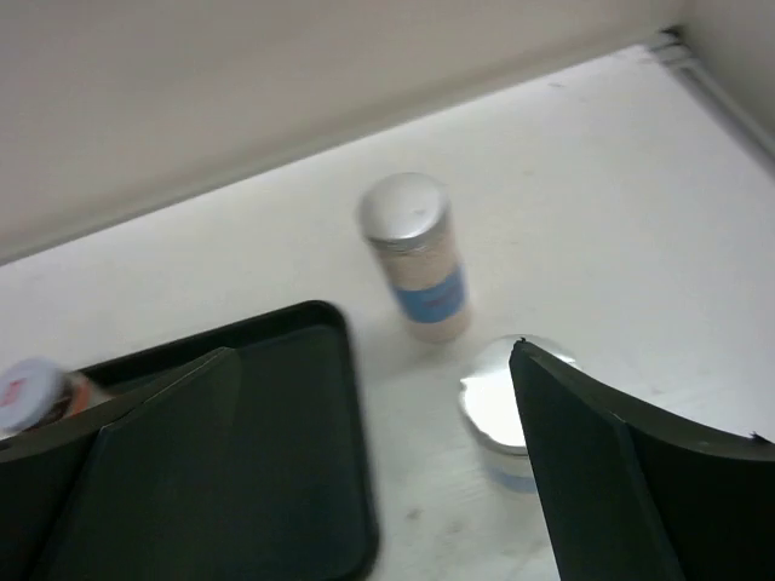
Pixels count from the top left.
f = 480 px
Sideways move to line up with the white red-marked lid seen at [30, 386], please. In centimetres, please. 28.1 cm left
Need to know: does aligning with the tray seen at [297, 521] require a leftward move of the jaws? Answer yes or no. yes
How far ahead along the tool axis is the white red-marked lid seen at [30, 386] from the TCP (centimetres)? 10.6 cm
